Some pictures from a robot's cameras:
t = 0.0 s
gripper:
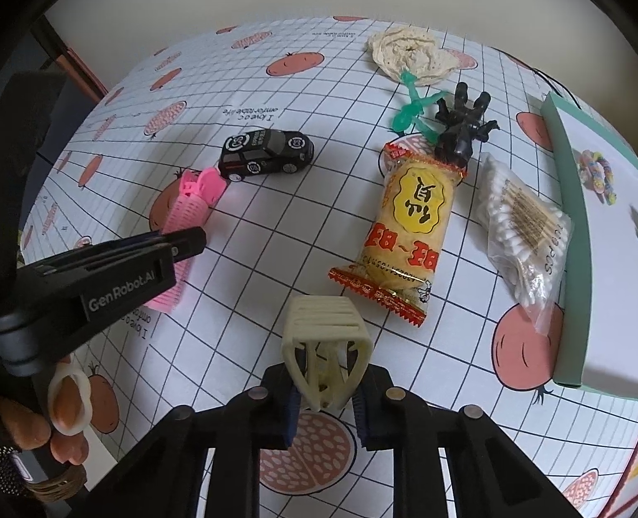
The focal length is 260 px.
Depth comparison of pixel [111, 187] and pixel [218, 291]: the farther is pixel [111, 187].
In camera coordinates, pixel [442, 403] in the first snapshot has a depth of 116 mm.
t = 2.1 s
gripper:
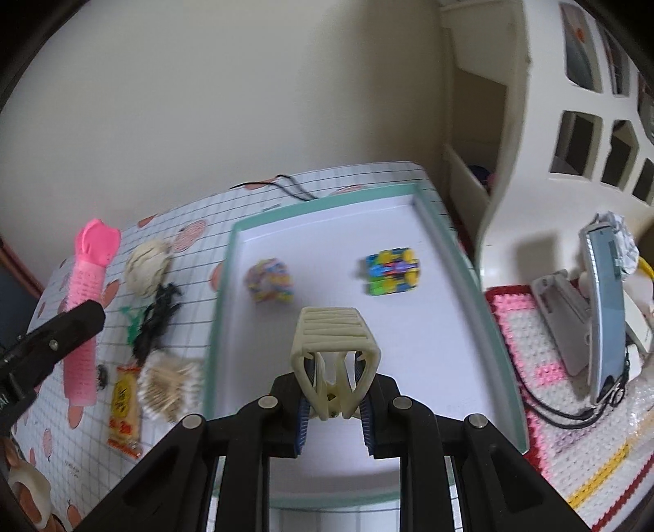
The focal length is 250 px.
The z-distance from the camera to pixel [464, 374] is 171 mm.
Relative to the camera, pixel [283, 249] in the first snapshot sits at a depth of 163 mm.
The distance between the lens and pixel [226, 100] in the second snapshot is 325 mm.
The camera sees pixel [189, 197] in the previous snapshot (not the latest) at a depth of 159 mm.
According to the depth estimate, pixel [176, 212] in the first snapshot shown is 157 mm from the camera.
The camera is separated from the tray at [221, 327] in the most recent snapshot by 220 mm.
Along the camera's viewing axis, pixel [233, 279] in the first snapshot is 163 mm out.
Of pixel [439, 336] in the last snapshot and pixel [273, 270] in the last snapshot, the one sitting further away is pixel [273, 270] in the last snapshot.
